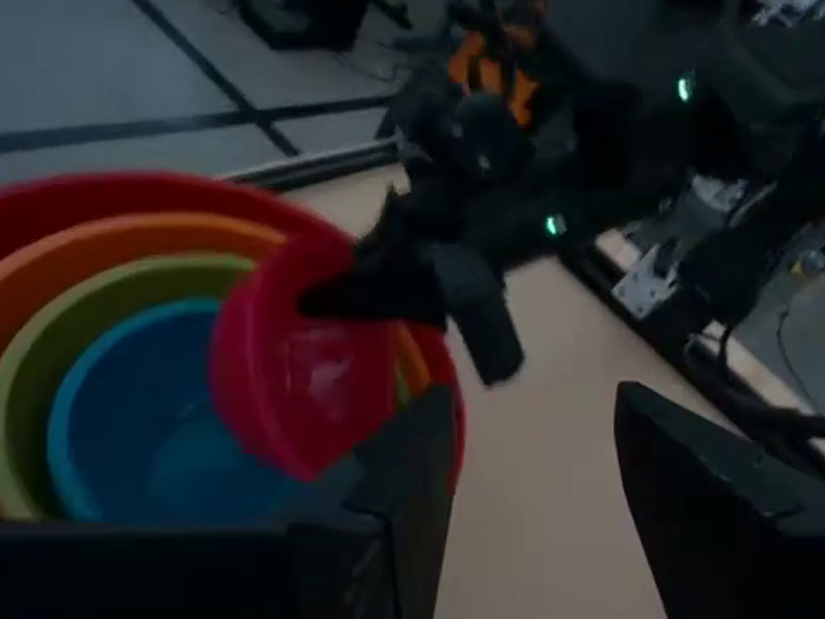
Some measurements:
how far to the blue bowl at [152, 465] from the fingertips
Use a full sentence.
The distance separating the blue bowl from the fingertips is 0.273 metres.

